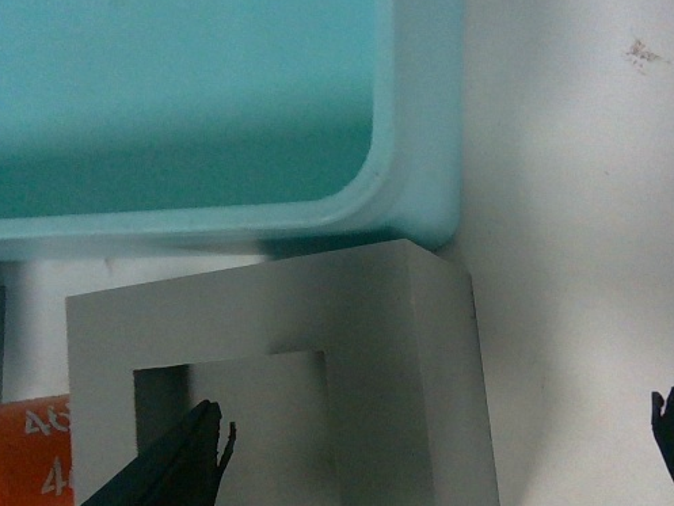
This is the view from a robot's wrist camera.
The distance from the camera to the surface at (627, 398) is 15.8 centimeters.
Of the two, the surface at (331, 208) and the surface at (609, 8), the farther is the surface at (609, 8).
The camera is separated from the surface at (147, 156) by 23.6 centimeters.
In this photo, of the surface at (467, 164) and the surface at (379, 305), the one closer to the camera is the surface at (379, 305).
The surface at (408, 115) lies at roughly 10.1 centimeters from the camera.
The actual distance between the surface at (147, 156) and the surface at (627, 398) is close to 20.5 centimeters.
